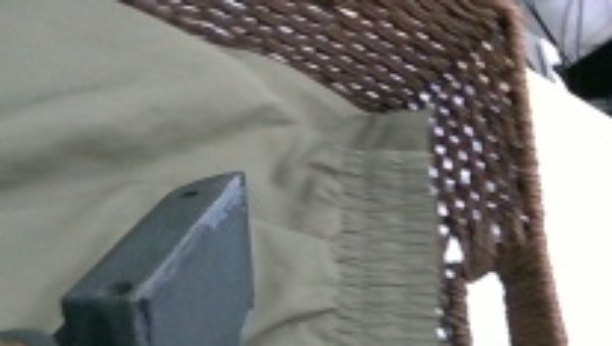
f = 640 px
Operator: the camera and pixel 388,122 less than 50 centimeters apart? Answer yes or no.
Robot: Yes.
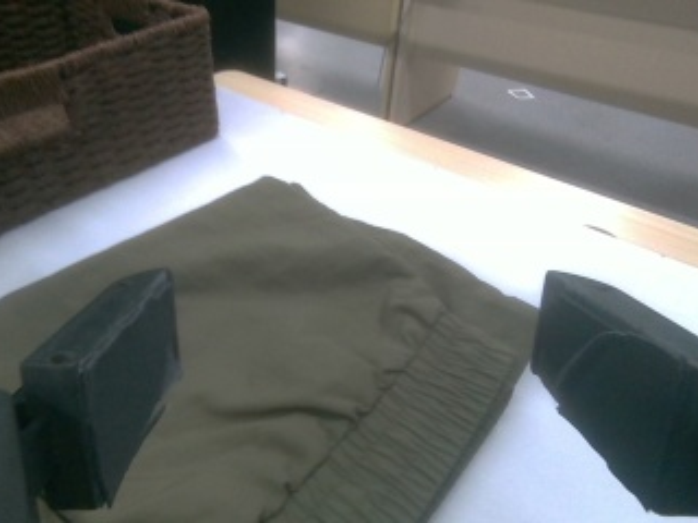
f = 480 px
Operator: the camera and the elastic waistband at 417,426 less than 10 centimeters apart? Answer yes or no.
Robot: No.
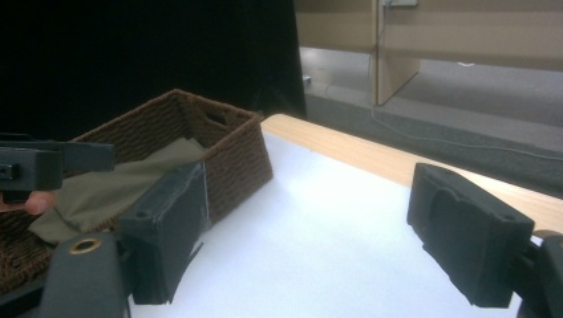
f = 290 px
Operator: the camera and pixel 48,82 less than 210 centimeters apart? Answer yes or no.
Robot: Yes.
